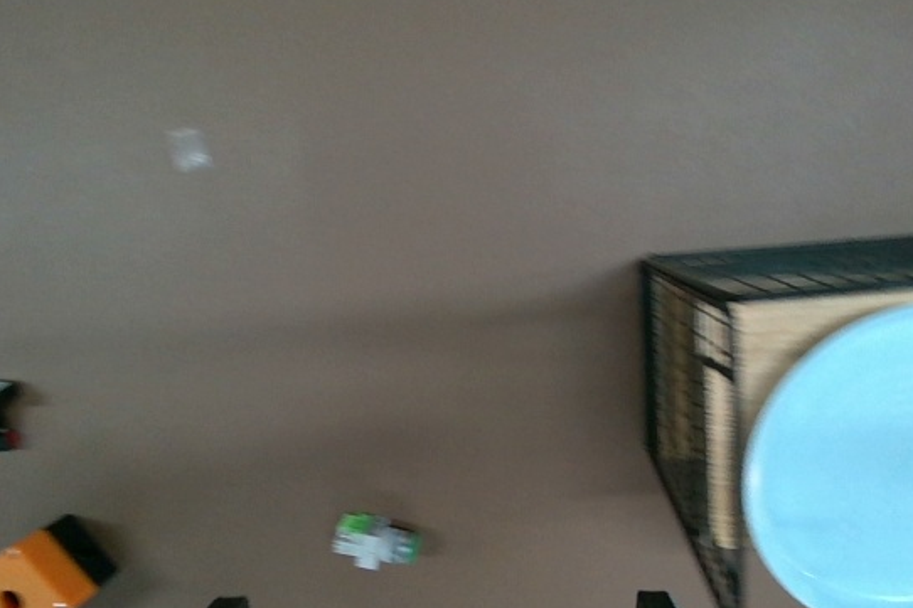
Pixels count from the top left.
width of the green cap at x=378, y=541?
4.4 centimeters
Find the real distance, not the image one, between the plate at x=871, y=490 and the red button at x=14, y=440.
66.3 centimeters
Okay, and how long is the green cap at x=378, y=541?
7.2 centimeters
Of the plate at x=871, y=490 and the green cap at x=378, y=541, which one is farther from the camera?
the green cap
